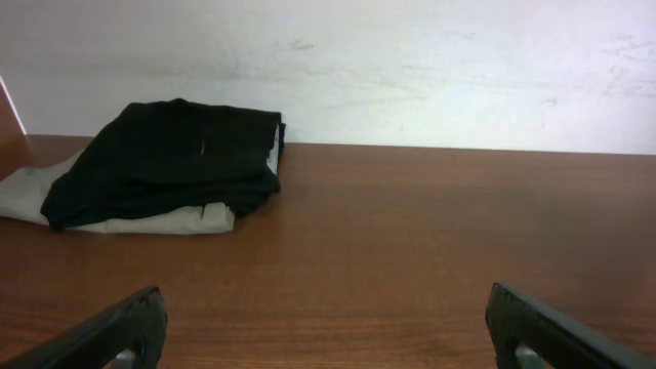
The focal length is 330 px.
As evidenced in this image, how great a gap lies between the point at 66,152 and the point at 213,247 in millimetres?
384

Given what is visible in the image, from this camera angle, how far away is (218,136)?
0.506m

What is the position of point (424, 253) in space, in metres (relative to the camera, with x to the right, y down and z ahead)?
(0.107, 0.076, 0.370)

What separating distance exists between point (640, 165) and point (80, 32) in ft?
3.218

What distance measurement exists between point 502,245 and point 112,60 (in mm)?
644

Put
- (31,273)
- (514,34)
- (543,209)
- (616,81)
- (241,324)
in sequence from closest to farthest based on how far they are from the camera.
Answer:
(241,324) < (31,273) < (543,209) < (514,34) < (616,81)

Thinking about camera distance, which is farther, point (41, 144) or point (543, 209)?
point (41, 144)

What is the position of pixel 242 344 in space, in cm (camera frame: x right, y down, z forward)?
(-7.0, 12.8, 26.6)

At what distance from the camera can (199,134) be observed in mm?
502

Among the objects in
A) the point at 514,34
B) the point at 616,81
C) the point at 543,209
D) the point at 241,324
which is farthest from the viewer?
the point at 616,81

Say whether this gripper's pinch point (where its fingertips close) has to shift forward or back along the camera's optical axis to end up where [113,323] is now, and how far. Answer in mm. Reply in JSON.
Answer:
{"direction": "back", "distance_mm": 22}

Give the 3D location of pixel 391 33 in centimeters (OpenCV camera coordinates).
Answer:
(9.9, -24.4, 53.1)

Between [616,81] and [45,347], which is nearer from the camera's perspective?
[45,347]

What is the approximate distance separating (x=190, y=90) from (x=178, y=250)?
1.062ft

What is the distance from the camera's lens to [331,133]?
24.18 inches

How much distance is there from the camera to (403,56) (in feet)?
1.801

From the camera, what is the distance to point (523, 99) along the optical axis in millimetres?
585

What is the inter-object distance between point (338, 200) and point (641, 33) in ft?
1.851

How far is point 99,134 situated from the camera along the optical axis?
1.504 ft

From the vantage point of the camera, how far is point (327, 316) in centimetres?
29.3

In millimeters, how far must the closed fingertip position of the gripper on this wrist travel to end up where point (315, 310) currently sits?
219

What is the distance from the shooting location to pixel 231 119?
0.549 m

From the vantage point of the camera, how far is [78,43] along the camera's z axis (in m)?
0.529

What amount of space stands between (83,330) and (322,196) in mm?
399

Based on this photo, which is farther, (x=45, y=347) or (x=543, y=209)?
(x=543, y=209)

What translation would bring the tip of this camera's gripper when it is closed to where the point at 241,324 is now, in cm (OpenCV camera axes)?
(-7.4, 8.4, 18.7)

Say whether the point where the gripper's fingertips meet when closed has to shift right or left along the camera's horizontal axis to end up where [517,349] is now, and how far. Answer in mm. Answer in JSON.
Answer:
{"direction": "right", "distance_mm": 48}
